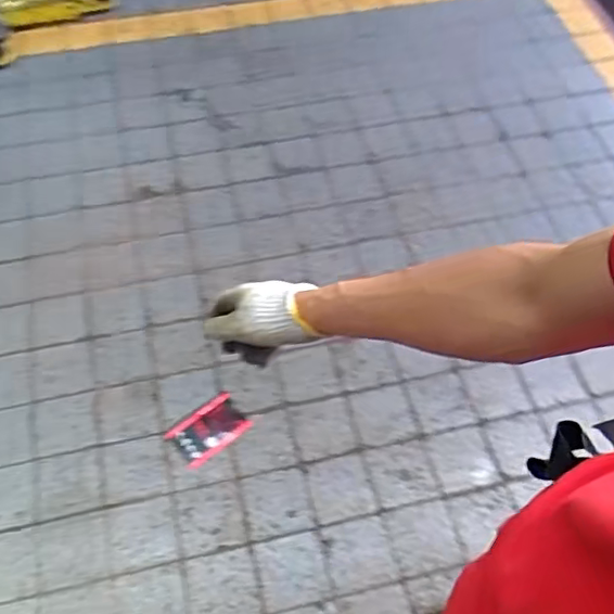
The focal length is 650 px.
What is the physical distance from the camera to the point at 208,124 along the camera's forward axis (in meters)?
2.162

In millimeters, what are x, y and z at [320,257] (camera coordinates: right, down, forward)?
(39, -145, 1909)

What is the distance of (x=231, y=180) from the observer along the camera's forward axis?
2042 mm

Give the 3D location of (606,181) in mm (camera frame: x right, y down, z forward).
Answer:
(950, -397, 2087)

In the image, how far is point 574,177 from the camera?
2090mm

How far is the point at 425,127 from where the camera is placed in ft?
7.140

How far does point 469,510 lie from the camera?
4.963ft

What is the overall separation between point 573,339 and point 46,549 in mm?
1313

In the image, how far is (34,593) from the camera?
54.27 inches

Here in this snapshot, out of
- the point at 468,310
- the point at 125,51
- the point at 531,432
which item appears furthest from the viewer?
the point at 125,51

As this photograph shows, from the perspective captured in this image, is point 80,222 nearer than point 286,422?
No

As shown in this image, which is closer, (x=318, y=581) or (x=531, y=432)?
(x=318, y=581)

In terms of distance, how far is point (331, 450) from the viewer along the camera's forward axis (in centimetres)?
160.1

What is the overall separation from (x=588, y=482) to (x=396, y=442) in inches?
43.63

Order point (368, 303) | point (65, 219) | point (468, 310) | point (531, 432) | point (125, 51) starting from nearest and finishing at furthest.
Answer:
point (468, 310) → point (368, 303) → point (531, 432) → point (65, 219) → point (125, 51)

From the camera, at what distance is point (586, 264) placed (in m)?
0.453

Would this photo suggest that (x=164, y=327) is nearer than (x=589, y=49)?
Yes

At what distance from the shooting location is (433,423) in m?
1.643

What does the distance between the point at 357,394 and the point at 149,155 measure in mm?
1045

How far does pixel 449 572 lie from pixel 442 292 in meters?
1.063

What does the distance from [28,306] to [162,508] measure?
0.680 metres

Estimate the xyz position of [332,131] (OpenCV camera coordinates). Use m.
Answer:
(0.082, -0.569, 2.121)

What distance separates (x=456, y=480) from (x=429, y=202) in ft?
2.883
